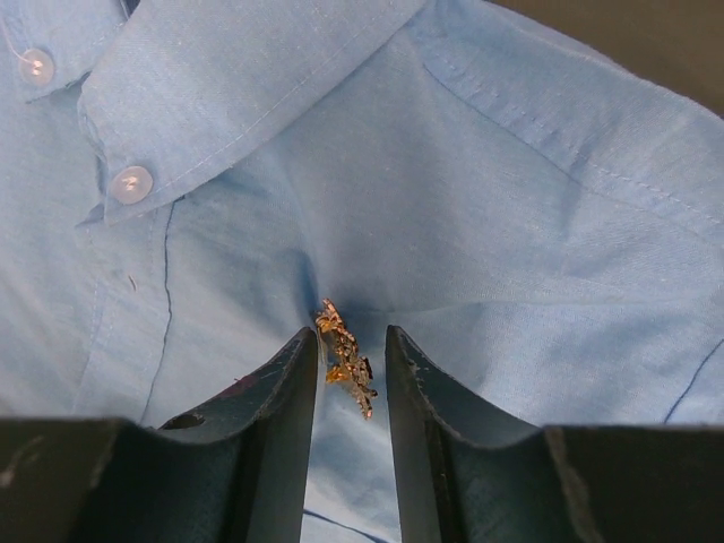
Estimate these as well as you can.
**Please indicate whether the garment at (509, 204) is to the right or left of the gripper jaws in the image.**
Right.

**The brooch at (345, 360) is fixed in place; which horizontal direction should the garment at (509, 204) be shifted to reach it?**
Left.

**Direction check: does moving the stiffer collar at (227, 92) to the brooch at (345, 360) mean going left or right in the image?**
Right.

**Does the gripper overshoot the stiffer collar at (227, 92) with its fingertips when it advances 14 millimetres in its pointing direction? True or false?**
False.

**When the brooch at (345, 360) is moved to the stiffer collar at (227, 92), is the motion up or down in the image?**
Up.

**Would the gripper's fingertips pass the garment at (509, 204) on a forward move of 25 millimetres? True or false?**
True.

